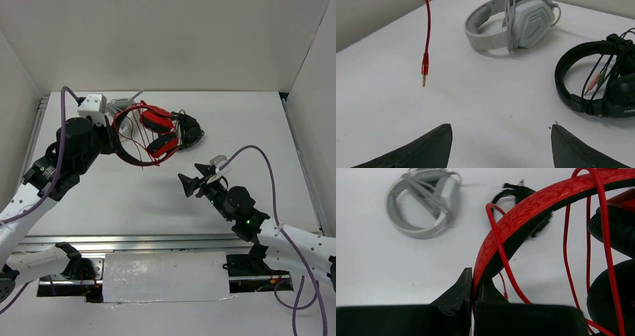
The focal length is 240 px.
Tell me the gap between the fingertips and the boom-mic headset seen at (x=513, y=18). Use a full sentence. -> Distance from the claw tips to the boom-mic headset seen at (x=513, y=18) is estimated at 0.39 meters.
